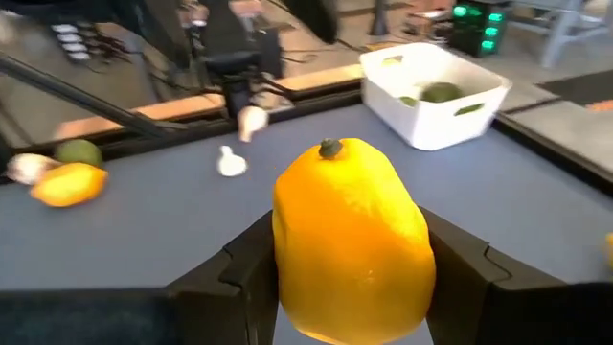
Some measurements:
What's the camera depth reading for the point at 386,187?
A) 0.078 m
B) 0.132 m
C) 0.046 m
A) 0.078 m
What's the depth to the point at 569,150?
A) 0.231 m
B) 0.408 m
B) 0.408 m
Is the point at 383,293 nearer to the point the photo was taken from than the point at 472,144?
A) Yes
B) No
A) Yes
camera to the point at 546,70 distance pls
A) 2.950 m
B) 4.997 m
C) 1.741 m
A) 2.950 m
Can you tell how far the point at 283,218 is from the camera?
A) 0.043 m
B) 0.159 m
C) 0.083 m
C) 0.083 m
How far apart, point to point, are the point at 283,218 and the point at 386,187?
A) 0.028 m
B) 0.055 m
A) 0.028 m
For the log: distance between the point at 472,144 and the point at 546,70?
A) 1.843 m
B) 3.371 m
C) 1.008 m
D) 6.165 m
B) 3.371 m
